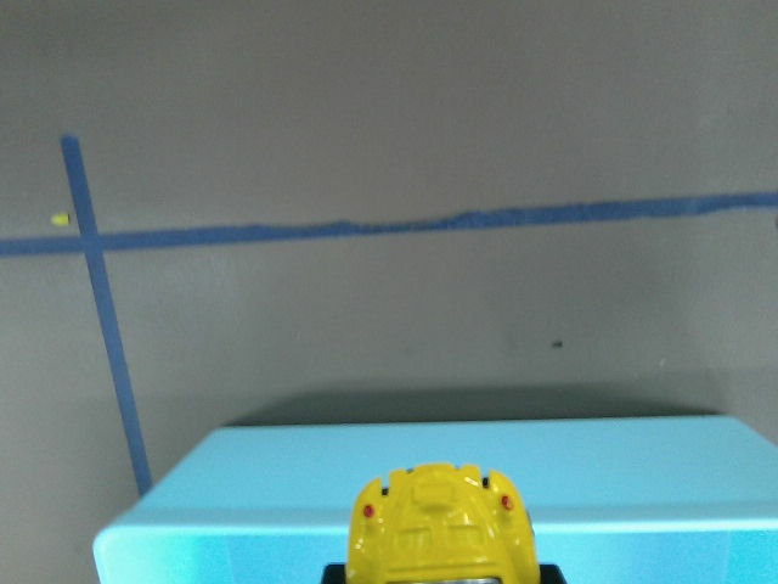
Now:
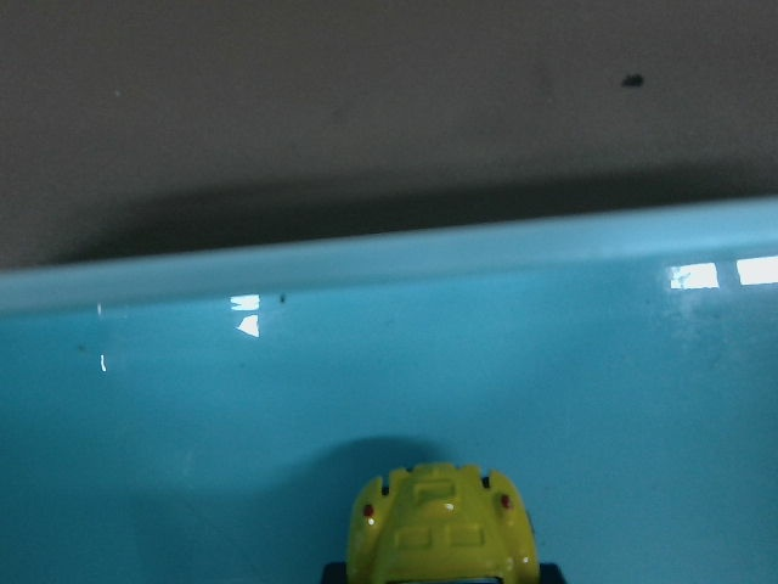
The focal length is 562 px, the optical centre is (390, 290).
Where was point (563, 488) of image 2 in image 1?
hidden
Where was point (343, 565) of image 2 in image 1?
on the gripper
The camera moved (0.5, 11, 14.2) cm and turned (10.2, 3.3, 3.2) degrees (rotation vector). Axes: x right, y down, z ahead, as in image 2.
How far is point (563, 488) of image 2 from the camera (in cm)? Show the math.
Same point in image 1: hidden, so can't triangulate
Depth ≈ 16.0 cm
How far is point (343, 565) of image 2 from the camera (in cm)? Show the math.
Same point in image 1: it moves with the camera, so can't triangulate
Depth ≈ 13.6 cm
